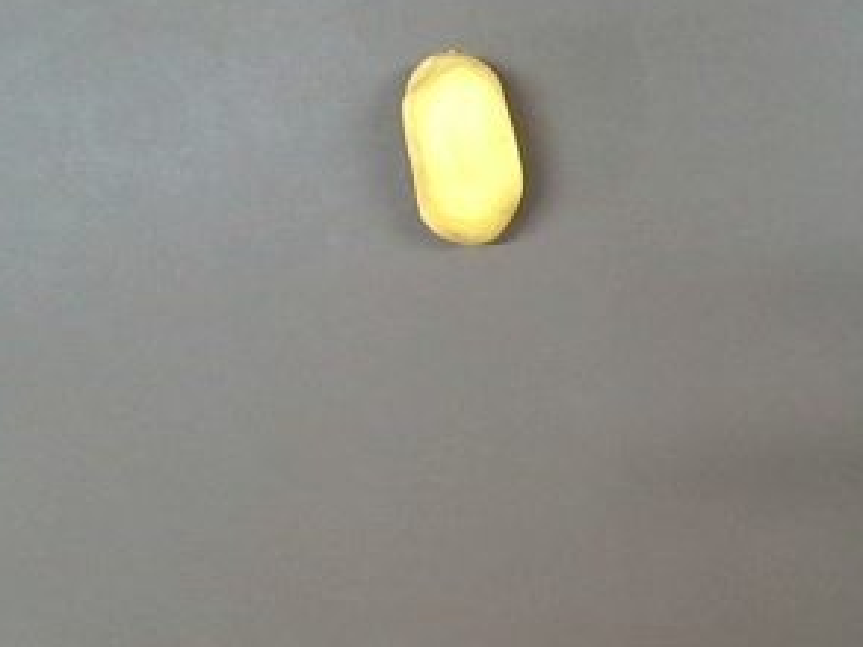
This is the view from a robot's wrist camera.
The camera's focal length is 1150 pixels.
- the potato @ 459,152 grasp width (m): 0.056
